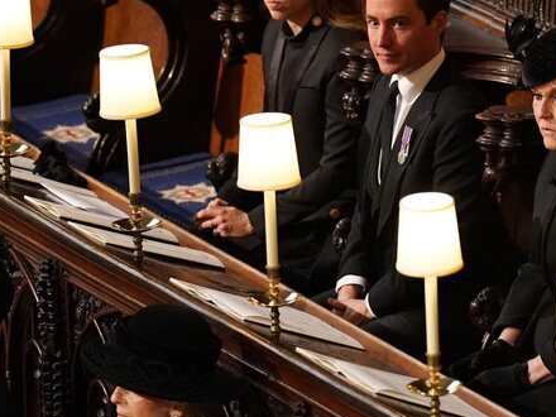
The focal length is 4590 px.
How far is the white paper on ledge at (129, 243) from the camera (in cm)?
1120.3
